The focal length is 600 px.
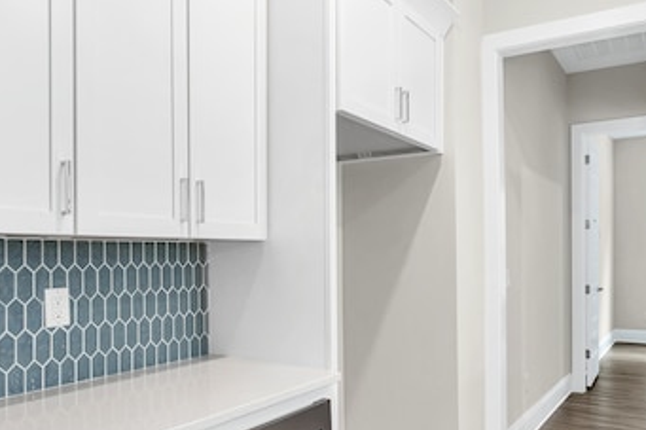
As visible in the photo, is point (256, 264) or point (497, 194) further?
point (497, 194)

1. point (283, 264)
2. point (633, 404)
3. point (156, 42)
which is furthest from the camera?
point (633, 404)

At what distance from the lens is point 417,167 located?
3066mm

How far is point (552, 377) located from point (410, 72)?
310 centimetres

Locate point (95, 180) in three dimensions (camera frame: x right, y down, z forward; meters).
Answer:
(-0.60, -0.09, 1.67)

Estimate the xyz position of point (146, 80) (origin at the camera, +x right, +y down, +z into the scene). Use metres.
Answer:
(-0.51, -0.38, 1.82)

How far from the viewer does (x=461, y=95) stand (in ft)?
10.2

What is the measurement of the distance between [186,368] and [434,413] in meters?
1.39

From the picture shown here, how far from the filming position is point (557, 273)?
16.1 feet

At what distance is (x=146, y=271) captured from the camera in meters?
2.19

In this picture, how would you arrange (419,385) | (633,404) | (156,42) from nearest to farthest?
(156,42)
(419,385)
(633,404)

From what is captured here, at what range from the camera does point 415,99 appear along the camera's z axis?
9.04ft

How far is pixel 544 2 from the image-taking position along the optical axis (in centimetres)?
317

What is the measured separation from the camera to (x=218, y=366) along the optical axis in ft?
7.12

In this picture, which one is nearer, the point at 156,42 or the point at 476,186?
the point at 156,42

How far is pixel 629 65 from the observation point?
4787mm

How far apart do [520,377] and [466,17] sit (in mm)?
2302

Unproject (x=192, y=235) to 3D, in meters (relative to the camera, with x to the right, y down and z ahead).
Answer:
(-0.41, 0.07, 1.93)

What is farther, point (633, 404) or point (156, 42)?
point (633, 404)

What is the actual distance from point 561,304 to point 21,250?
4351mm

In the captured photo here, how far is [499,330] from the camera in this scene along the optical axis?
320 cm

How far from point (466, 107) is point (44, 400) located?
2.36 m

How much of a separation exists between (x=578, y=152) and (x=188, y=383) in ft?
14.2
